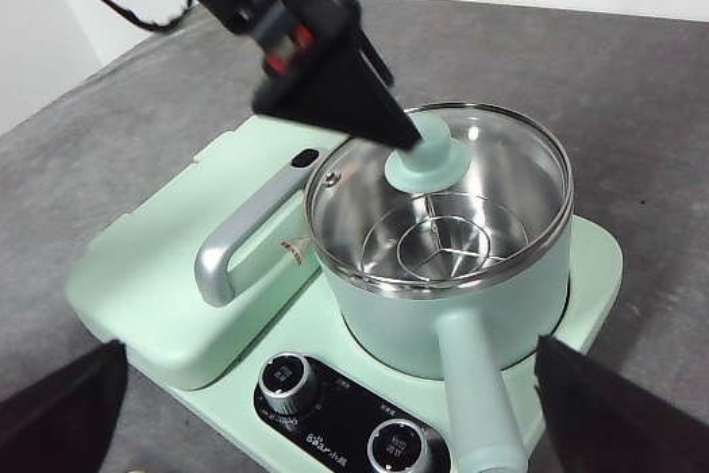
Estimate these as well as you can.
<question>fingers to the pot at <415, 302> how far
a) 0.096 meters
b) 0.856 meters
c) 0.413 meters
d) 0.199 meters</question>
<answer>d)</answer>
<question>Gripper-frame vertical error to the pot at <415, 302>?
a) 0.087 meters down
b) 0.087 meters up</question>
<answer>a)</answer>
